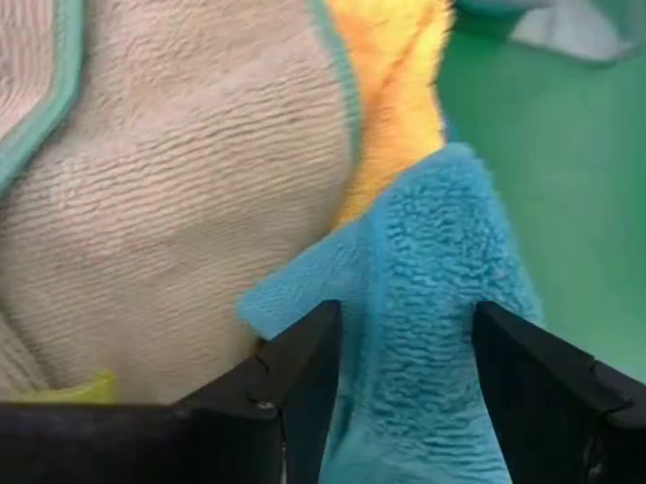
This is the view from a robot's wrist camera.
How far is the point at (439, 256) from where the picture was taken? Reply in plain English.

Looks like 10.3 centimeters.

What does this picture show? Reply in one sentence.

A close-up view from a gripper with two black fingers around a piece of blue fabric, with beige ribbed cloth, orange fabric and a green surface nearby.

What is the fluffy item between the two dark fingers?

A blue towel or cloth

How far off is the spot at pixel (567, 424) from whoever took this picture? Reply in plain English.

Approximately 6.0 centimeters.

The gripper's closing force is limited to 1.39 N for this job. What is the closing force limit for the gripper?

The closing force limit is 1.39 N.

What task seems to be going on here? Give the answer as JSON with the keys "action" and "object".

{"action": "grasping", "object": "cloth"}

